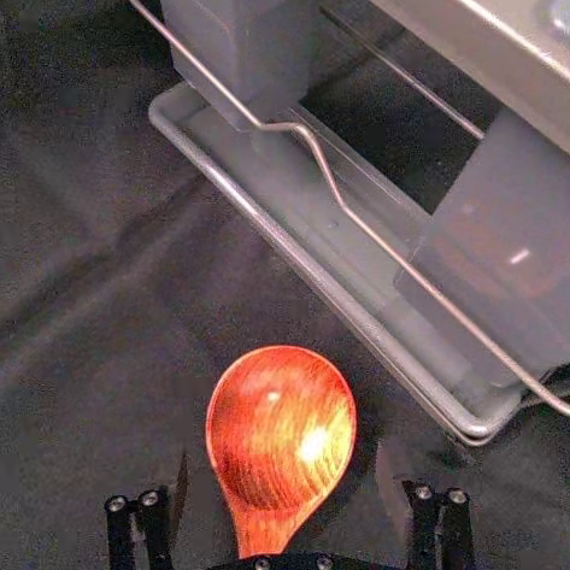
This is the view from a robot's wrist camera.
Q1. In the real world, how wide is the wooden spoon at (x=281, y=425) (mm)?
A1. Roughly 61 millimeters.

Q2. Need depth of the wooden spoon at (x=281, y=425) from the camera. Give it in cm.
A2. About 20.5 centimeters.

